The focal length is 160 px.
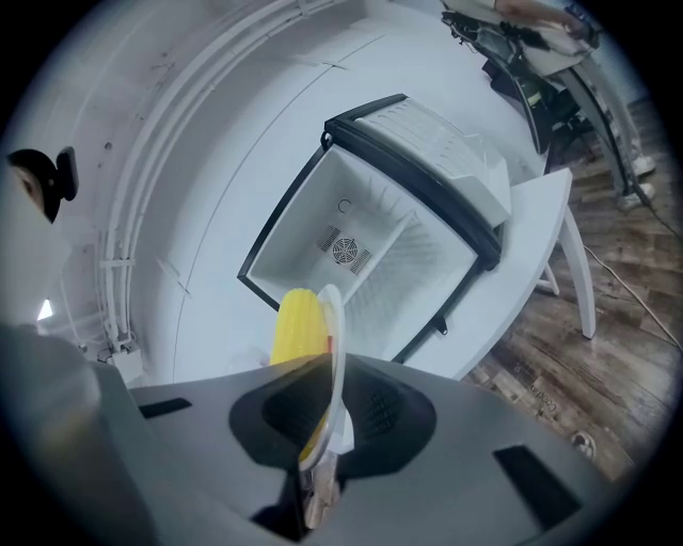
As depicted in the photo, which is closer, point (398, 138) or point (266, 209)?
point (398, 138)

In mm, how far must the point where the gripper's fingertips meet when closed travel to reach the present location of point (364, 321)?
491

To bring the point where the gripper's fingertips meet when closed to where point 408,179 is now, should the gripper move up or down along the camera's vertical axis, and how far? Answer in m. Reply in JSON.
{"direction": "up", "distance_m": 0.241}

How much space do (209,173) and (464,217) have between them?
67.36 inches

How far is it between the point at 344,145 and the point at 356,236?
0.940ft

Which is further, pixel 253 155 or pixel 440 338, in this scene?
pixel 253 155

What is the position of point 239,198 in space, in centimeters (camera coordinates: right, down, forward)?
(-72.9, -56.2, 103.9)

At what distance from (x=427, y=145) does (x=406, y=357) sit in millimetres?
539

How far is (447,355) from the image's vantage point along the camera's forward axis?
0.892ft

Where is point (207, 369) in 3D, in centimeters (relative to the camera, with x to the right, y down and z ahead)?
(-141.9, 105.0, 133.1)

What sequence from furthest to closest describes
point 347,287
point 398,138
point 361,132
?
point 347,287, point 398,138, point 361,132

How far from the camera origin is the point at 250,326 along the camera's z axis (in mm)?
1172

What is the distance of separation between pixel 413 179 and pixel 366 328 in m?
0.473

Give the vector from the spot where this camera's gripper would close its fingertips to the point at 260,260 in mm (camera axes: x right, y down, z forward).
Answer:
(-182, -86, 273)

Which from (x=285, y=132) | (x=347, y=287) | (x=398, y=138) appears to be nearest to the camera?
(x=398, y=138)

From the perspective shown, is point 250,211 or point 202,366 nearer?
point 250,211

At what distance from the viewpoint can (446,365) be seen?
25.8 cm

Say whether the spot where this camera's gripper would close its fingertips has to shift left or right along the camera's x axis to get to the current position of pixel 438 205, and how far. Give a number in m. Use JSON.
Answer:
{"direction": "right", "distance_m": 0.211}

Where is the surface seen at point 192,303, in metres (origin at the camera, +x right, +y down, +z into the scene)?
(-1.384, 0.283, 1.231)

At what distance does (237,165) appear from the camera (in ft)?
3.289

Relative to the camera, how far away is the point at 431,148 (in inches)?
11.82

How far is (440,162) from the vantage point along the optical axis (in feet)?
0.957

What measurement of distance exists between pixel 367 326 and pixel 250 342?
1.109 m

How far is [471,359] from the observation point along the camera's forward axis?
0.717 ft

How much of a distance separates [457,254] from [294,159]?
3.712 ft

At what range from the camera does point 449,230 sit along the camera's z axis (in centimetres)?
30.6

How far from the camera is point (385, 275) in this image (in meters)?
0.542
